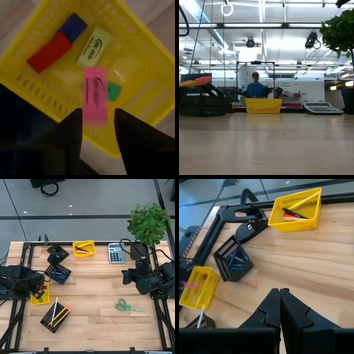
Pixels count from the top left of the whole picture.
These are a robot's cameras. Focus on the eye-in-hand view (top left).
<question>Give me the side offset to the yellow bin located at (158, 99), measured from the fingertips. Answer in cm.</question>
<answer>Right: 7.1 cm.</answer>
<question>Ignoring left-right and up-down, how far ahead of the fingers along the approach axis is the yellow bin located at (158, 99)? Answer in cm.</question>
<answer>6.6 cm.</answer>
